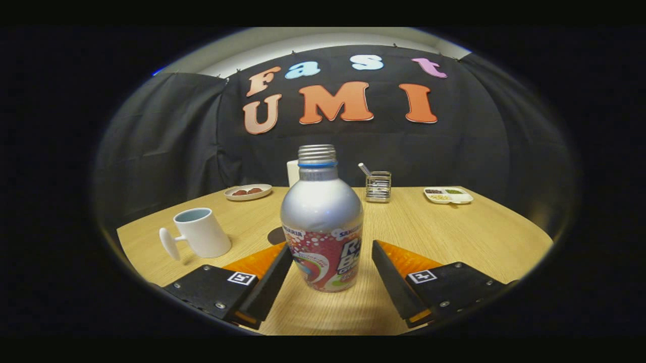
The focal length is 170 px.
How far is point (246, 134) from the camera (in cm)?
87.8
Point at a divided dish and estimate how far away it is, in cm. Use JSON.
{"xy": [448, 195], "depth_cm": 45.4}
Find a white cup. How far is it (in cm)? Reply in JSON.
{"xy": [202, 233], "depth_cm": 20.2}
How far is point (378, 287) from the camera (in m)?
0.173
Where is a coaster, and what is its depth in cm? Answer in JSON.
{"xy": [276, 236], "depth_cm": 32.2}
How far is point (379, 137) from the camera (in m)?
0.712
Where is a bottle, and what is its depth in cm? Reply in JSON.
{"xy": [322, 222], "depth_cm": 11.5}
